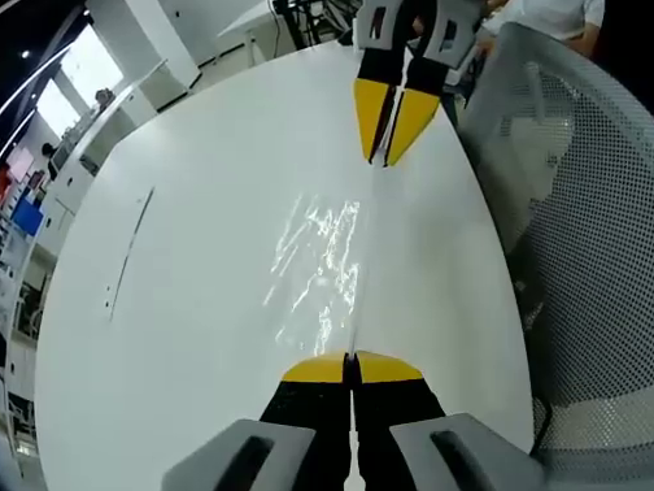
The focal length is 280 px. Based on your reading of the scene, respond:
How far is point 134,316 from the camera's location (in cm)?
34.1

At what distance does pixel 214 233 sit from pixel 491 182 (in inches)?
14.17

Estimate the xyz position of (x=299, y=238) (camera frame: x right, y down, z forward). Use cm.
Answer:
(-3.1, -0.8, 30.8)

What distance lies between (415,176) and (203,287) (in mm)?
292

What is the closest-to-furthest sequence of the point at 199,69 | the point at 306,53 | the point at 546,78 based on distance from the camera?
the point at 546,78 < the point at 306,53 < the point at 199,69

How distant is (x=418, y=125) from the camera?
0.148m

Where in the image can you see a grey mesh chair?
(611, 276)

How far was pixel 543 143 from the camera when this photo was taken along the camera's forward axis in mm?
186

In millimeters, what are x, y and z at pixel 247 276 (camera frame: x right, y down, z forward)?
(-92, 36, 307)

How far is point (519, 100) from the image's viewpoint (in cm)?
20.2

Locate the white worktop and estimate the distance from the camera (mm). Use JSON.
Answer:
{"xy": [171, 302], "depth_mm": 327}

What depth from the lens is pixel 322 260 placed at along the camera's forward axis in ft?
0.933

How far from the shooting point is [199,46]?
11.180 feet

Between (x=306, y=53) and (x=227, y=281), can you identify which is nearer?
(x=227, y=281)

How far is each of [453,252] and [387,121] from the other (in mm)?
145

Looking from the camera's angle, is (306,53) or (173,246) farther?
(306,53)

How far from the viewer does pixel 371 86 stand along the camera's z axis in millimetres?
147

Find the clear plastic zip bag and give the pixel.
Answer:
(318, 260)

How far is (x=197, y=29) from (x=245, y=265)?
16.466 ft

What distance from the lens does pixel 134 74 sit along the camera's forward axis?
2832 mm
